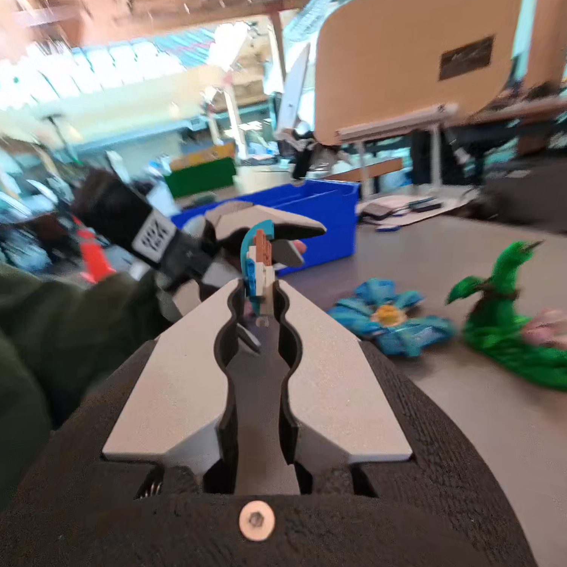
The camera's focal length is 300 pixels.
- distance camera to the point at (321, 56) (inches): 27
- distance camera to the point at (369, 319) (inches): 12
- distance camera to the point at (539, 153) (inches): 83
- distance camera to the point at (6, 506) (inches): 8
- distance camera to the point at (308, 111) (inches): 192
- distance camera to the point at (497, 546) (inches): 2
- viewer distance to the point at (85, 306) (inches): 13
